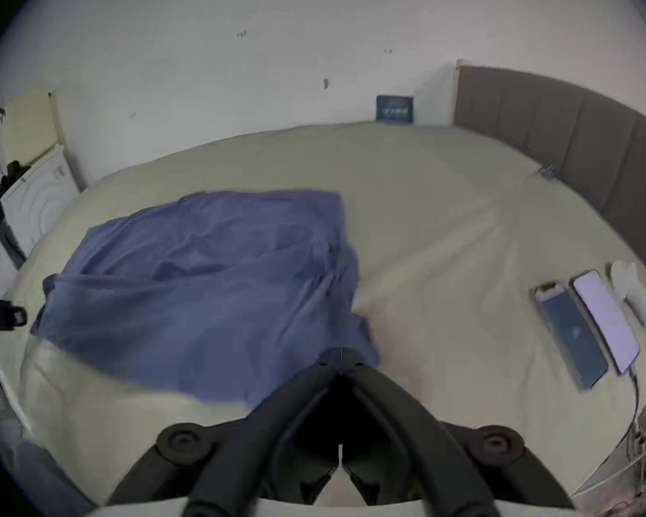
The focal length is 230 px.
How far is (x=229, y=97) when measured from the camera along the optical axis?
2.593 ft

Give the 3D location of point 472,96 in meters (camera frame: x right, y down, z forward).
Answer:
(0.609, -0.676, 0.644)

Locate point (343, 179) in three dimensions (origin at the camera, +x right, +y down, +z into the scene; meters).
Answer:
(0.034, -0.136, 0.374)

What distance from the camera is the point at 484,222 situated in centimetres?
24.9

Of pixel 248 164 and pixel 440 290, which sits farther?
pixel 248 164

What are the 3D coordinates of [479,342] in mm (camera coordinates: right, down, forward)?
(135, 76, 159)

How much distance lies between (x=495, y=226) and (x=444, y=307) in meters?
0.15

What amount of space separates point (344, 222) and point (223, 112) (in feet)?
3.15

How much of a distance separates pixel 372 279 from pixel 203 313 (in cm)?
17.4

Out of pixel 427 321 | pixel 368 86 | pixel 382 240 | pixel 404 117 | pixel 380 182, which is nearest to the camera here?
pixel 427 321

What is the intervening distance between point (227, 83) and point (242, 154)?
53.1 cm

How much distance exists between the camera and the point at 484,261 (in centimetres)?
21.2

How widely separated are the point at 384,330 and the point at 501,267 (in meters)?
0.16

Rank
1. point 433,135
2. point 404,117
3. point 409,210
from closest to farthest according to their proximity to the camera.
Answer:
point 409,210, point 433,135, point 404,117

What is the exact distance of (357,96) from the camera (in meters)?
0.81

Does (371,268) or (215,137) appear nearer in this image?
(371,268)

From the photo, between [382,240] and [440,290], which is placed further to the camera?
[382,240]

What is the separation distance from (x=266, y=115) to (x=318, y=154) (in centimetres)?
60.4

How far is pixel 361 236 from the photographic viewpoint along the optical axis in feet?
0.88

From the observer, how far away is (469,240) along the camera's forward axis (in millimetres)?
235

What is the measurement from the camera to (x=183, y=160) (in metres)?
0.73

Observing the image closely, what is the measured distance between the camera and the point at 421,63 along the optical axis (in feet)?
2.21

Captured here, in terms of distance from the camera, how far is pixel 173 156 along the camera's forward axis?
85.6 centimetres
